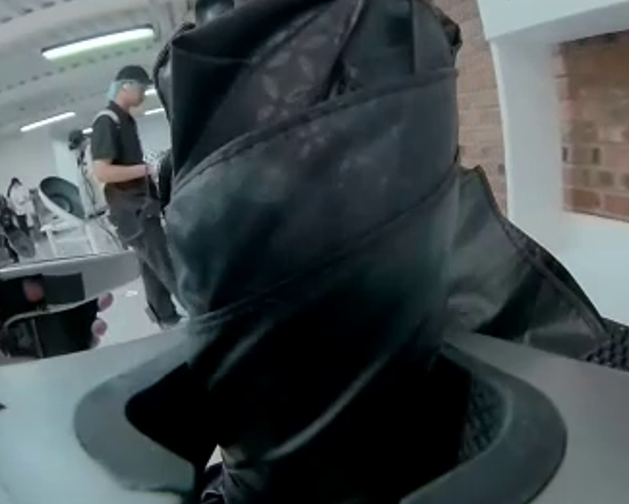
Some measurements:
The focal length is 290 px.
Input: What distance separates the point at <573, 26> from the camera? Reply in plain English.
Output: The camera is 312 millimetres from the point at <573, 26>.
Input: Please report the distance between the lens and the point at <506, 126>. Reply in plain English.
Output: Its depth is about 481 millimetres.
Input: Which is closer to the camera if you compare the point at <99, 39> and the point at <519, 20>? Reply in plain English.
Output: The point at <519, 20>, by the look of it.
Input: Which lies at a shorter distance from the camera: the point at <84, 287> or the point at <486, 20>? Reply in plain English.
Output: Going with the point at <84, 287>.
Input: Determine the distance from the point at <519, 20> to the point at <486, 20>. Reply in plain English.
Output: It comes to 72 millimetres.
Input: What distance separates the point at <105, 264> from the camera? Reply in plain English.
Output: It's about 184 millimetres away.
